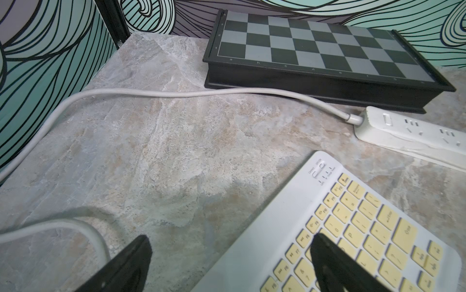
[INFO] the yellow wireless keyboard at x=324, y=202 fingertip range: 13 centimeters.
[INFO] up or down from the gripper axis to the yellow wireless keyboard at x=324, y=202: Shift down.
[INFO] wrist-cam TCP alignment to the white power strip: 23 centimeters to the right and 1 centimeter up.
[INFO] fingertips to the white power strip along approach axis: 12 centimeters.
